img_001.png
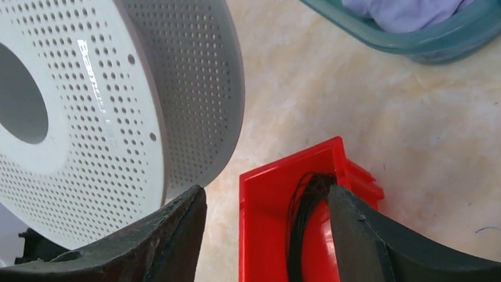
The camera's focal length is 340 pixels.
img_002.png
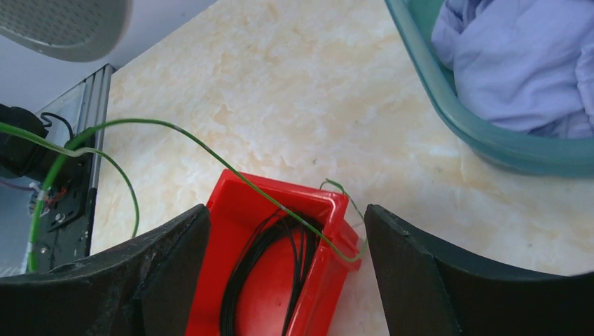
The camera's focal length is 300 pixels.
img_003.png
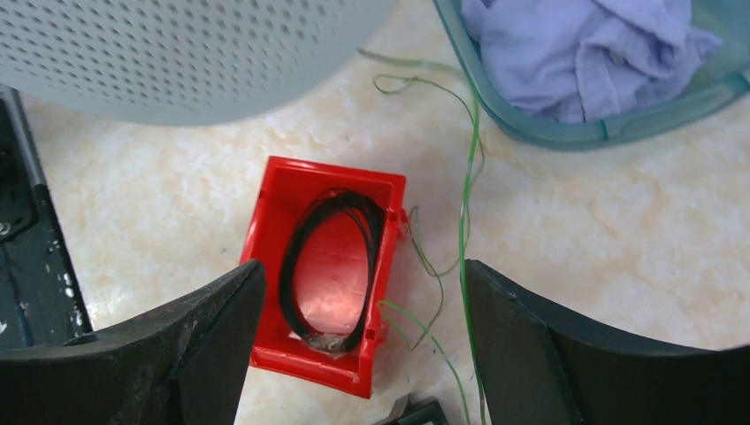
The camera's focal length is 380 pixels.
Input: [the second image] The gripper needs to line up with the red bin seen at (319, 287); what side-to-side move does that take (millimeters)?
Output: right: 18 mm
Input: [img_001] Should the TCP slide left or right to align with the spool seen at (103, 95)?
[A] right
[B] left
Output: B
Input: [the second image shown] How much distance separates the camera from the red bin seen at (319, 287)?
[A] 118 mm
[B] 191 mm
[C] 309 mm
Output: B
